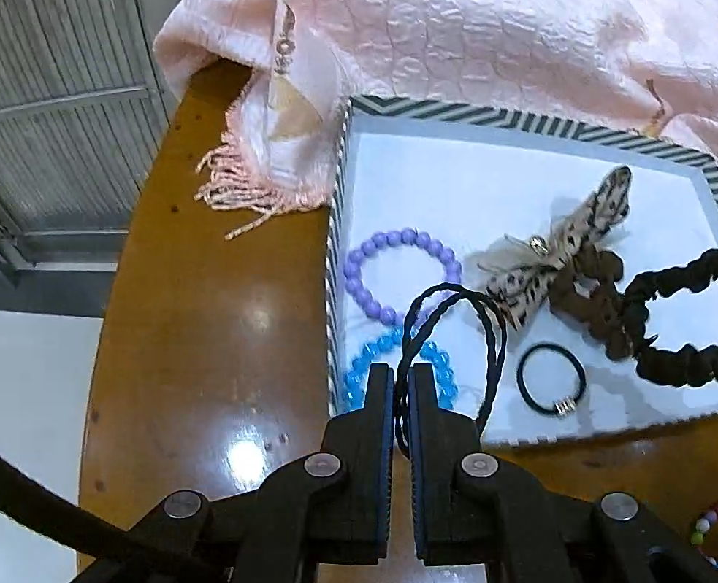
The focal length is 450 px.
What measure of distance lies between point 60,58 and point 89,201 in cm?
42.3

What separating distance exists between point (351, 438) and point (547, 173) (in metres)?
0.29

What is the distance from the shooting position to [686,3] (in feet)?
0.96

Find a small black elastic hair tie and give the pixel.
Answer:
(551, 379)

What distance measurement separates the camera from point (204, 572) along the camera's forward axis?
0.06m

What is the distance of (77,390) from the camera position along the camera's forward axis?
1.00m

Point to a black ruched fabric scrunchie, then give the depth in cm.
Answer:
[688,319], 26.5 cm

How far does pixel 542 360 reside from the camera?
25.0cm

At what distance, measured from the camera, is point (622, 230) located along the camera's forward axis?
11.62 inches

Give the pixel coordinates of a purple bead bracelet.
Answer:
[403,261]

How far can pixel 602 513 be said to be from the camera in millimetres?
63

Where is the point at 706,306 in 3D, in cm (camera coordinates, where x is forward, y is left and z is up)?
(27.0, -26.6, -1.6)

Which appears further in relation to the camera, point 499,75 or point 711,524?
point 499,75

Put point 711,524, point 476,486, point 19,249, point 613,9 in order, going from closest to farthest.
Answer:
point 476,486, point 711,524, point 613,9, point 19,249

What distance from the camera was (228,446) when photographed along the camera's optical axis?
0.23m

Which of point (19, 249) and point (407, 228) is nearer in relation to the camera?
point (407, 228)

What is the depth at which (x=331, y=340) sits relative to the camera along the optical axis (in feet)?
0.70

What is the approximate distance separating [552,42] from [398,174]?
15.7 cm

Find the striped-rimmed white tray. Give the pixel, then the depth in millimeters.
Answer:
(556, 122), 295 millimeters

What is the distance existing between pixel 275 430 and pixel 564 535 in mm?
188

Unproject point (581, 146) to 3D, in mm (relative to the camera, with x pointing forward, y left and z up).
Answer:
(312, -176, 115)
